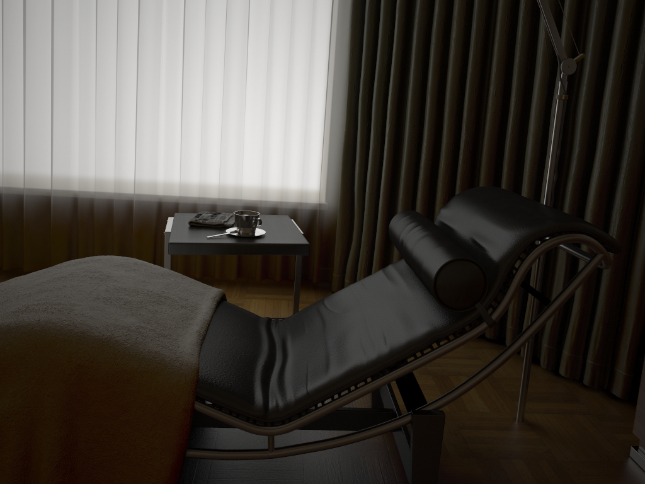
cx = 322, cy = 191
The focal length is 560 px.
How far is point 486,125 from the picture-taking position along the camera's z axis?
2433 millimetres

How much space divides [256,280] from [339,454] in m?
1.63

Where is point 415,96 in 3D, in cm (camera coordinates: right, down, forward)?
(43, -44, 258)

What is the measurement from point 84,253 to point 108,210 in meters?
0.27

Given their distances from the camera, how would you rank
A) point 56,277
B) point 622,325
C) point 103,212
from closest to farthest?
point 56,277 < point 622,325 < point 103,212

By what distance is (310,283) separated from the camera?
127 inches

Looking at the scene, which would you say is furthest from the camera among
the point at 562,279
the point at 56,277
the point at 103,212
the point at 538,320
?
the point at 103,212

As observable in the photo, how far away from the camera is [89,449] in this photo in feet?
4.01

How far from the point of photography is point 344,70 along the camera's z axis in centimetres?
296

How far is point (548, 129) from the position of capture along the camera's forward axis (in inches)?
91.3

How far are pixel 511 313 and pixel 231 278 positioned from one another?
1473 millimetres

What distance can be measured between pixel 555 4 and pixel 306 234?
1658 millimetres

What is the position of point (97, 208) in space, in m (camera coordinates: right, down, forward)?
(-1.20, 0.09, 2.96)

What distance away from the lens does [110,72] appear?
2.89 m

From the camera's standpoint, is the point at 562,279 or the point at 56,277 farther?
the point at 562,279

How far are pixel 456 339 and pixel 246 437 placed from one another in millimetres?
805

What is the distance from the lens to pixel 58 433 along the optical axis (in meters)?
1.18

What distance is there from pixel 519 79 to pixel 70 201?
2.33 metres

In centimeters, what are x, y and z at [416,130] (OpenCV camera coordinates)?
(44, -29, 261)

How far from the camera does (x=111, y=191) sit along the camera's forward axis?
9.81 ft

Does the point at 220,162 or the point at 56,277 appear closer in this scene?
the point at 56,277

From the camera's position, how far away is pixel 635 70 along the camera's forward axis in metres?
2.01

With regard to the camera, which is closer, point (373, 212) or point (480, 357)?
point (480, 357)
